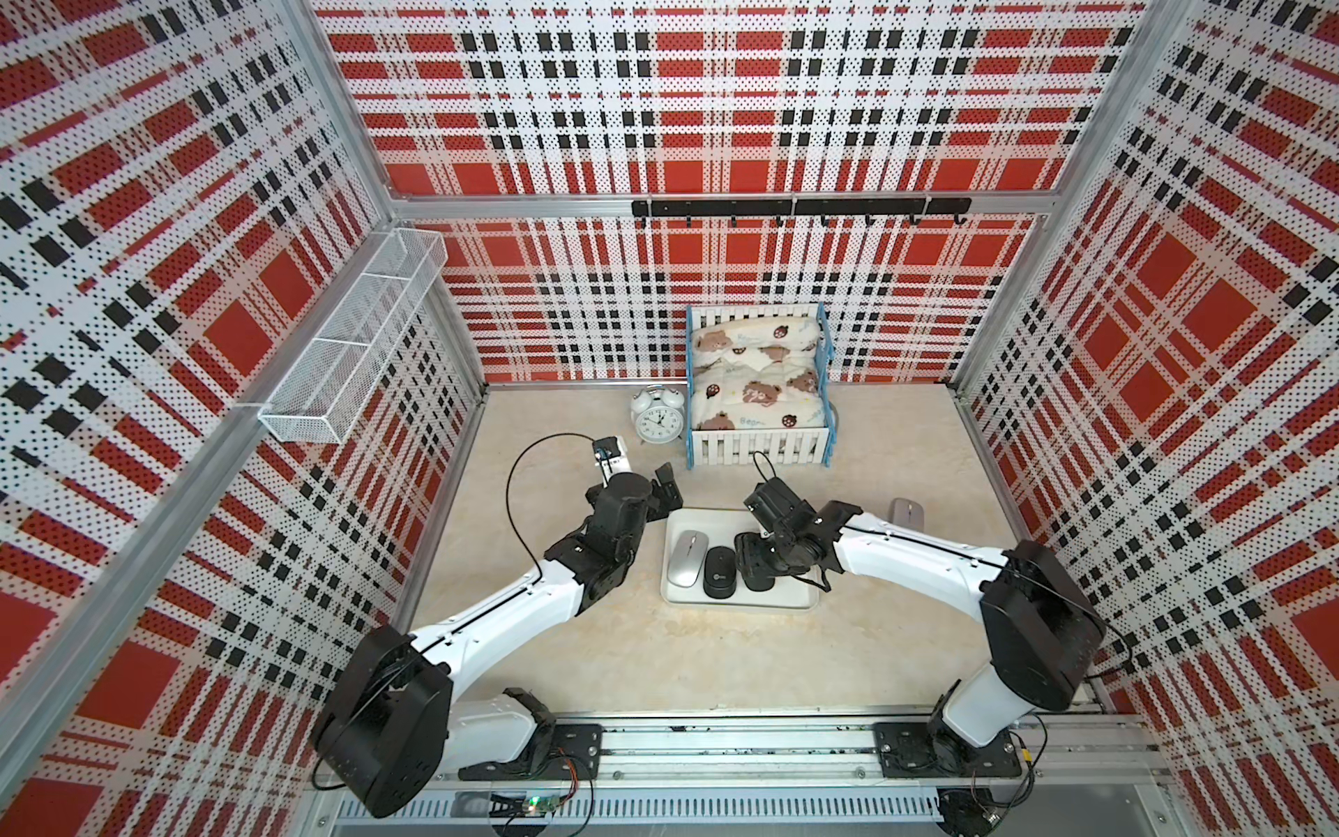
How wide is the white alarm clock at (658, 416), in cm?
11.0
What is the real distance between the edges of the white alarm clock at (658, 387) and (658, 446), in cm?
13.0
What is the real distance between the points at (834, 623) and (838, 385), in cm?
61.2
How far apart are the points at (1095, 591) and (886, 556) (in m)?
0.574
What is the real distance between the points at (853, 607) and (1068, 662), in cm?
46.0
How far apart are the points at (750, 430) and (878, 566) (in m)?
0.499
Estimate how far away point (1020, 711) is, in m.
0.528
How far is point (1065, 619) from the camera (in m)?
0.474
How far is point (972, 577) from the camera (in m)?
0.485
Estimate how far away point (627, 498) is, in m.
0.621
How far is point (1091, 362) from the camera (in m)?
0.868
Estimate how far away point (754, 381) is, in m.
1.115
